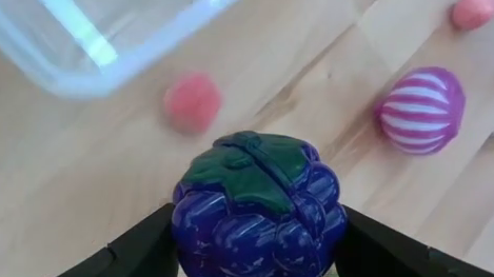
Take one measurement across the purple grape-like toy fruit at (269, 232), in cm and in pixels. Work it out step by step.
Physical size ≈ 4.2 cm
Edge pixels: (172, 223), (339, 240)
Apparent size = √((339 − 172)² + (240 − 223)²) = 168 px
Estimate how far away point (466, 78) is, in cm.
26.5
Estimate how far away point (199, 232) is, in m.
0.078
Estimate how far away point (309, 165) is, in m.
0.085
